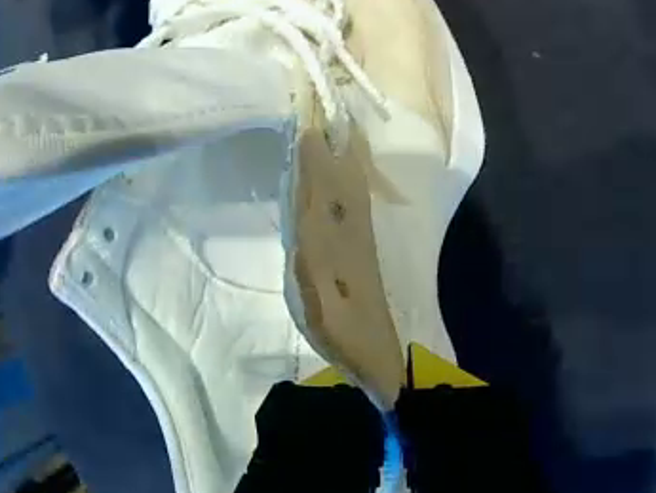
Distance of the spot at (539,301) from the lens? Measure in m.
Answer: The depth is 0.20 metres.
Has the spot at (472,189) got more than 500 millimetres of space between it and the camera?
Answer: No.
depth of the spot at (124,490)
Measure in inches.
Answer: Depth: 11 inches.
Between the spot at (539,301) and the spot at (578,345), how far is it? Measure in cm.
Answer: About 4 centimetres.
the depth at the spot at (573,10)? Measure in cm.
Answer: Approximately 17 centimetres.
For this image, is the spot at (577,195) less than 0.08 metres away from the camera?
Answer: No.
